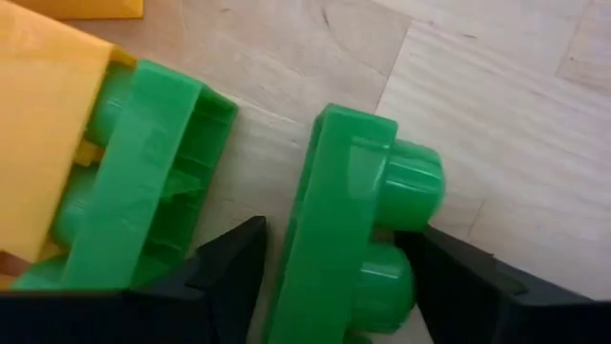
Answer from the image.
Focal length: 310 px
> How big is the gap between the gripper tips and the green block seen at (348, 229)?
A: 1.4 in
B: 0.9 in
A: 1.4 in
